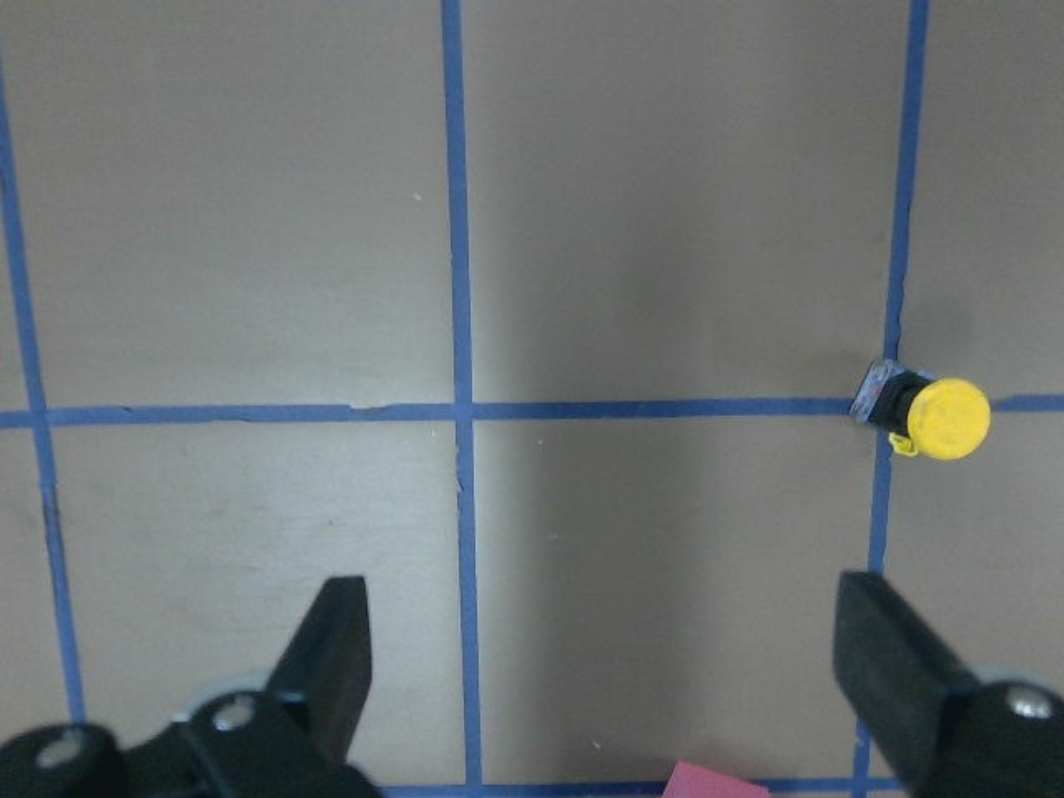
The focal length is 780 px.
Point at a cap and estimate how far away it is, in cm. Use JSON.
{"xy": [951, 408], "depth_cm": 36.1}
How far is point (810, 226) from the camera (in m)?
0.419
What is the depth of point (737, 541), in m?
0.450
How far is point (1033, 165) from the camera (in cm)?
41.5
